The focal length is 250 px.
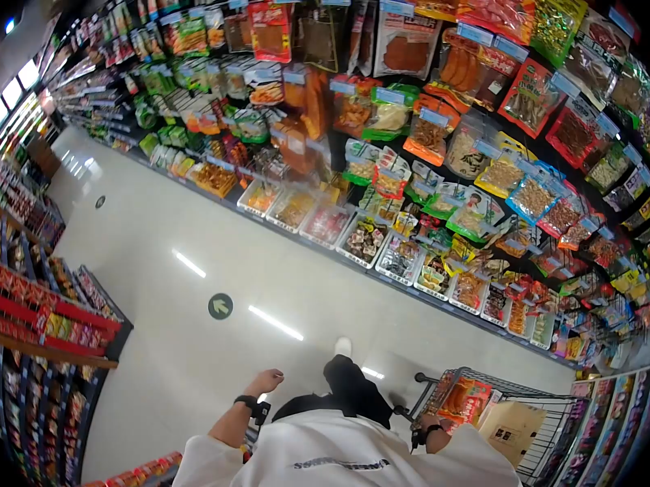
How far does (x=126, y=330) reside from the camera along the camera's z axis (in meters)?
1.317

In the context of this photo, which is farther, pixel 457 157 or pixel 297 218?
pixel 297 218

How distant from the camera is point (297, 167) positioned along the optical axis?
1.281m

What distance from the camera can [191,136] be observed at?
152.5cm

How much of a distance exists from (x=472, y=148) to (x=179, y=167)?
6.745ft

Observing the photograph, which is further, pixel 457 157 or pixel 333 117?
pixel 333 117

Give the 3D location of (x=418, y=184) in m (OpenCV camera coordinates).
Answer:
(0.347, -0.219, 0.865)

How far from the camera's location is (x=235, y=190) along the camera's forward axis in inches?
67.37

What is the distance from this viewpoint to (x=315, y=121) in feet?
2.986

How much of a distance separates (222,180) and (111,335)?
4.728 feet

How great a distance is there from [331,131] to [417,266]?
0.957 meters

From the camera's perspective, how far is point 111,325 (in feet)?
3.875

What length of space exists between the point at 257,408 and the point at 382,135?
3.192 feet

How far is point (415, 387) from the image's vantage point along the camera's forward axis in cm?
126.8

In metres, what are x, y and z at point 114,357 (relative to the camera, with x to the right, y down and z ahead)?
(-1.606, 0.874, 1.241)

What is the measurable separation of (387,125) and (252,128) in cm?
74.7

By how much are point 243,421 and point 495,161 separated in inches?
42.24

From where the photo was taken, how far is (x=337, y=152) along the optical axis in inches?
39.89

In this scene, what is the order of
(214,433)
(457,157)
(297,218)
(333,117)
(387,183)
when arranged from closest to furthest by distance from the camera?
1. (214,433)
2. (457,157)
3. (333,117)
4. (387,183)
5. (297,218)

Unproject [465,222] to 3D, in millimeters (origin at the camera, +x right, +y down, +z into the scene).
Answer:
(660, -97, 1037)

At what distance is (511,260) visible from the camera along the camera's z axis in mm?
1065

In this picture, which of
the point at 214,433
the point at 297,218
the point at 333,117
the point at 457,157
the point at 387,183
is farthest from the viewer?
the point at 297,218
